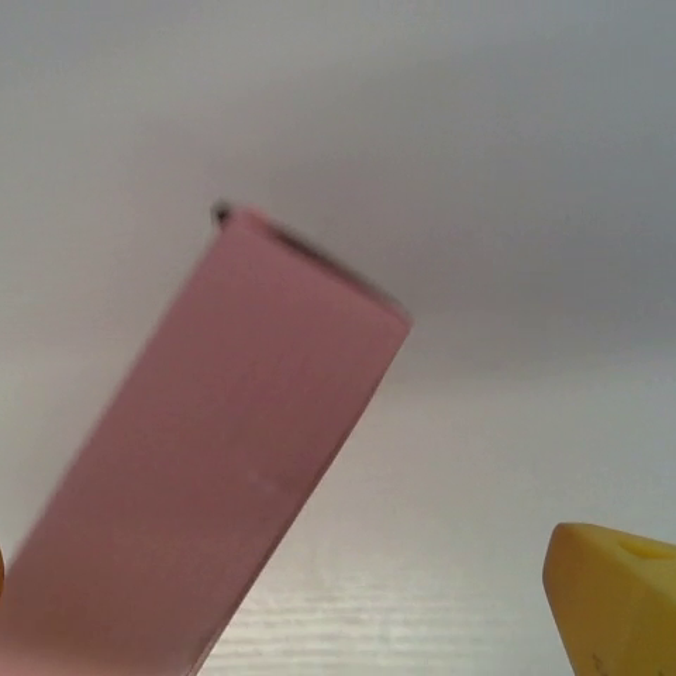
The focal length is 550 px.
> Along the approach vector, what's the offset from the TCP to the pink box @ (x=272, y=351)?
Around 2.6 cm to go.
